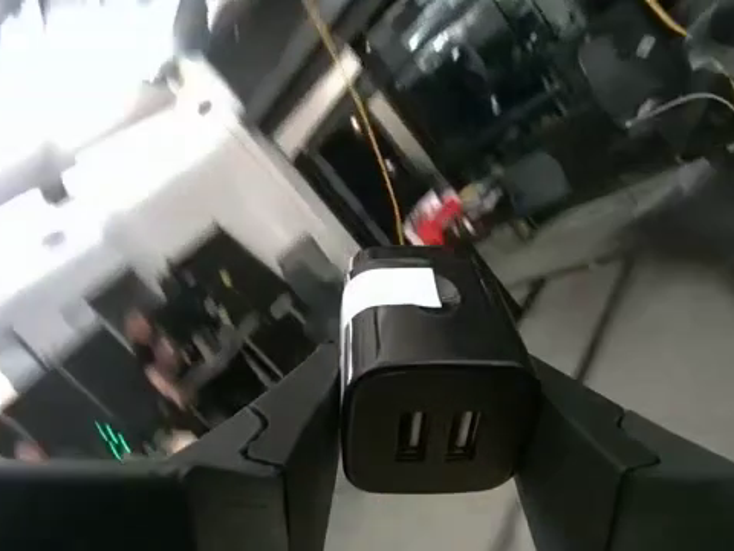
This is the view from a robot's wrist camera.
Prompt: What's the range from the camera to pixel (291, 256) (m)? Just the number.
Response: 4.39

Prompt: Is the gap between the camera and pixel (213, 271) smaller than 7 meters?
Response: yep

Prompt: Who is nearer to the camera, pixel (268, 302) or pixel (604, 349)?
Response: pixel (604, 349)

